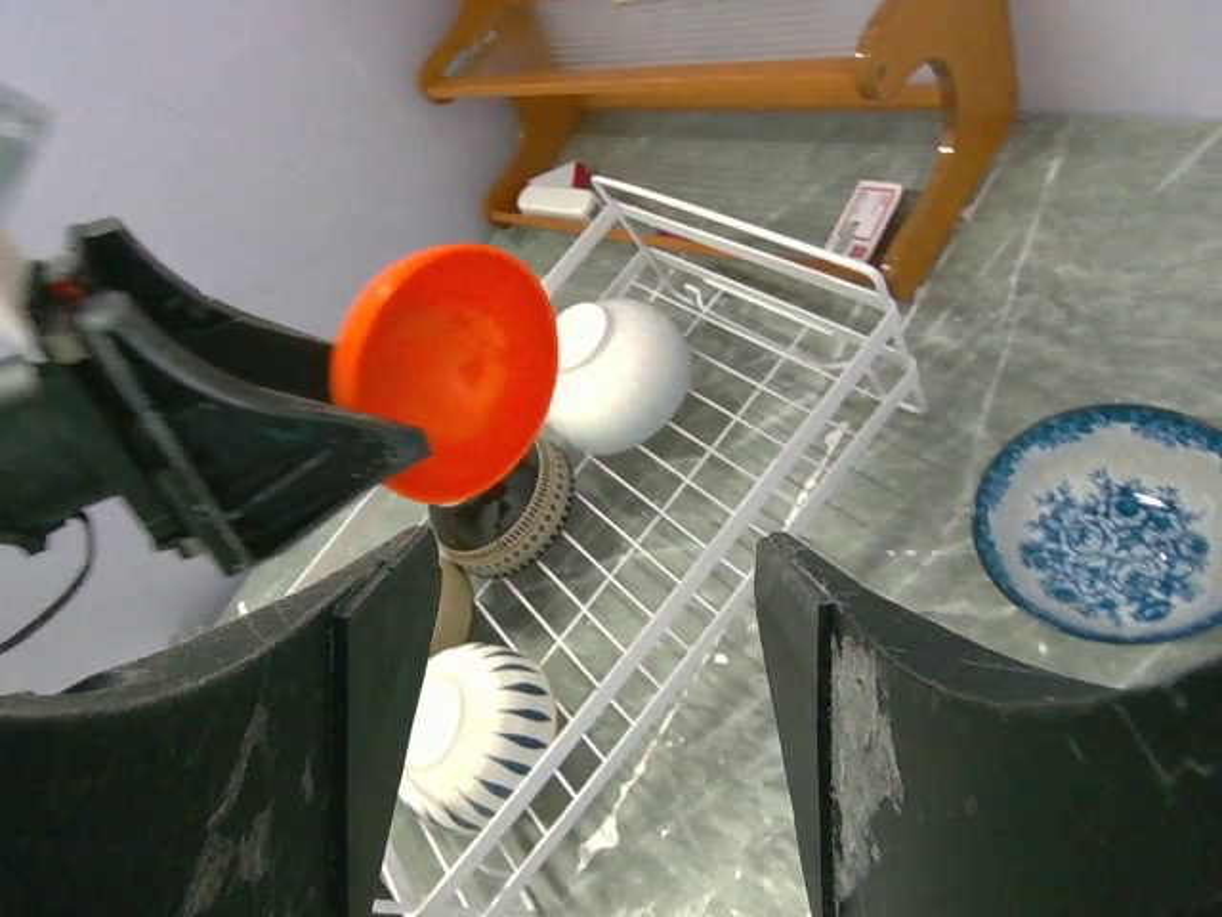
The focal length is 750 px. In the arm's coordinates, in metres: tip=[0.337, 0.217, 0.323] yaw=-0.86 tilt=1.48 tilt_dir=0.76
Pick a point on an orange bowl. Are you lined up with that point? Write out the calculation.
Orange bowl: pixel (443, 352)
Spot straight below the gripper: (931, 786)
Offset right in the picture ≈ -0.118 m
Offset up in the picture ≈ 0.143 m
Picture right, in the arm's axes = (cos(yaw), sin(yaw)) = (cos(-0.86), sin(-0.86)) = (0.652, -0.758)
Picture up, in the arm's axes = (-sin(yaw), cos(yaw)) = (0.758, 0.652)
Move = offset right · picture right + offset up · picture up = -0.118 · (0.652, -0.758) + 0.143 · (0.758, 0.652) = (0.031, 0.183) m
Target = tip + move = (0.337, 0.217) + (0.031, 0.183) = (0.368, 0.400) m
Distance to move = √(0.031² + 0.183²) = 0.186 m
Lined up (within 0.02 m)? 0.186 ≥ 0.02, so no
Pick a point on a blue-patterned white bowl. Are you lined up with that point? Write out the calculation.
Blue-patterned white bowl: pixel (1096, 524)
Spot straight below the gripper: (931, 786)
Offset right in the picture ≈ 0.110 m
Offset up in the picture ≈ 0.115 m
Picture right, in the arm's axes = (cos(yaw), sin(yaw)) = (cos(-0.86), sin(-0.86)) = (0.652, -0.758)
Picture up, in the arm's axes = (-sin(yaw), cos(yaw)) = (0.758, 0.652)
Move = offset right · picture right + offset up · picture up = 0.110 · (0.652, -0.758) + 0.115 · (0.758, 0.652) = (0.159, -0.008) m
Target = tip + move = (0.337, 0.217) + (0.159, -0.008) = (0.496, 0.209) m
Distance to move = √(0.159² + (-0.008)²) = 0.159 m
Lined up (within 0.02 m)? 0.159 ≥ 0.02, so no
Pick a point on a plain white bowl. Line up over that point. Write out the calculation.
Plain white bowl: pixel (625, 358)
Spot straight below the gripper: (931, 786)
Offset right in the picture ≈ -0.121 m
Offset up in the picture ≈ 0.258 m
Picture right, in the arm's axes = (cos(yaw), sin(yaw)) = (cos(-0.86), sin(-0.86)) = (0.652, -0.758)
Picture up, in the arm's axes = (-sin(yaw), cos(yaw)) = (0.758, 0.652)
Move = offset right · picture right + offset up · picture up = -0.121 · (0.652, -0.758) + 0.258 · (0.758, 0.652) = (0.117, 0.260) m
Target = tip + move = (0.337, 0.217) + (0.117, 0.260) = (0.454, 0.477) m
Distance to move = √(0.117² + 0.260²) = 0.285 m
Lined up to begin with (within 0.02 m)? 0.285 ≥ 0.02, so no
